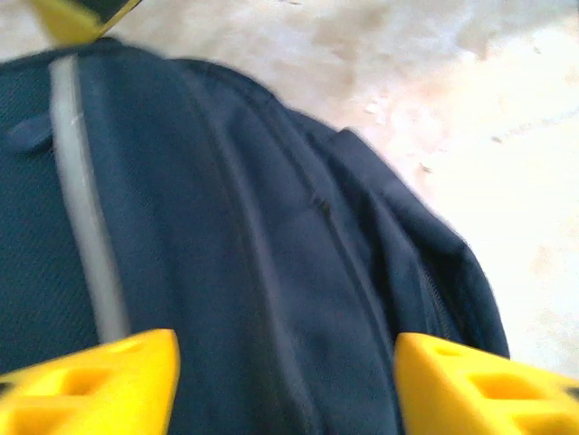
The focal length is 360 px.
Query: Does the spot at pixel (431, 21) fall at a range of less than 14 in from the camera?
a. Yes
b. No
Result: a. Yes
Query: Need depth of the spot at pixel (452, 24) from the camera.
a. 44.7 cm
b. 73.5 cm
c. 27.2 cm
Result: c. 27.2 cm
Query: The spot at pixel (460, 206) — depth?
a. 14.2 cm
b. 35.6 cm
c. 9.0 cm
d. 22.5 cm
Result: d. 22.5 cm
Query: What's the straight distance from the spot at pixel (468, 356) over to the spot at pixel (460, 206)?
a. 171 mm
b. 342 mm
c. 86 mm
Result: a. 171 mm
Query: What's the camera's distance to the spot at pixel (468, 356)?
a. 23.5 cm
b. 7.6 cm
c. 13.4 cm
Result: b. 7.6 cm
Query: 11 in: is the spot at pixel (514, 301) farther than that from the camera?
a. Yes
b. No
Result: b. No
